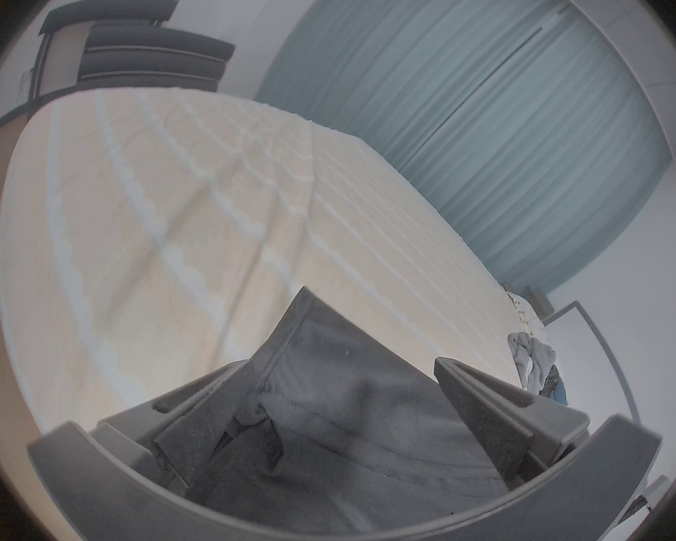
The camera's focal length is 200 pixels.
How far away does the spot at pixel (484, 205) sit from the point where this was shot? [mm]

That's 1173 mm.

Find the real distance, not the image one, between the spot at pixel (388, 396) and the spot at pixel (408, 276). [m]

It comes to 0.208 m.

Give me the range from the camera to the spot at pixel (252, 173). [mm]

It's roughly 239 mm from the lens.

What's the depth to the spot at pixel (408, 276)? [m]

I'd estimate 0.324 m.

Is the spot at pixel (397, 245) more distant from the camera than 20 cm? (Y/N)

Y

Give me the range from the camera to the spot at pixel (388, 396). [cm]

Roughly 16.0 cm.

